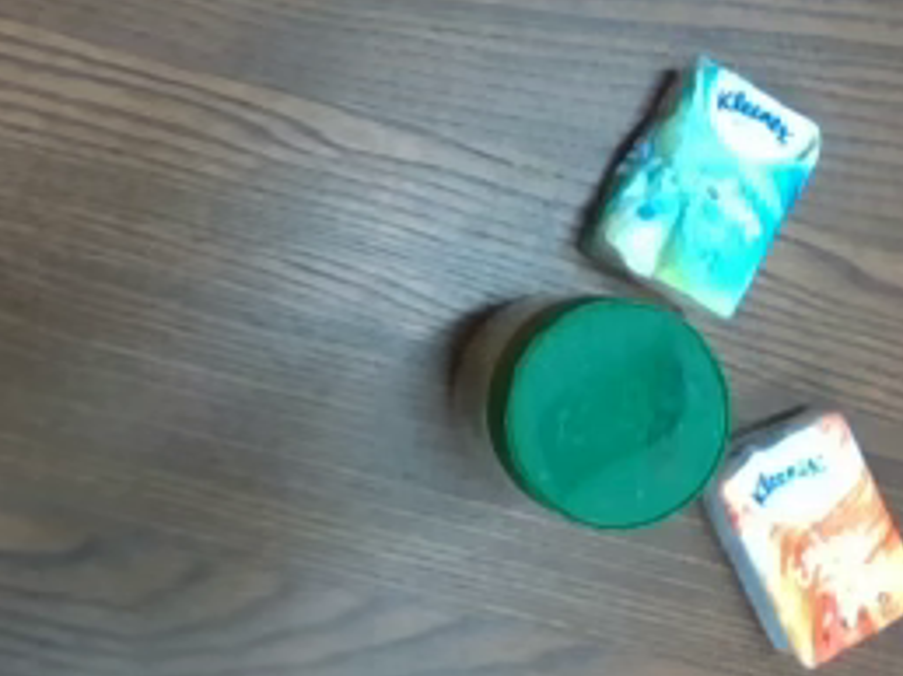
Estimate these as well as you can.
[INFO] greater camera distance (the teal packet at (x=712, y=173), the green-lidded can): The teal packet
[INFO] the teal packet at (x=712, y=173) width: 2.1 in
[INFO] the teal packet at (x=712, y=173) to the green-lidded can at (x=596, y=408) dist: 4.2 in
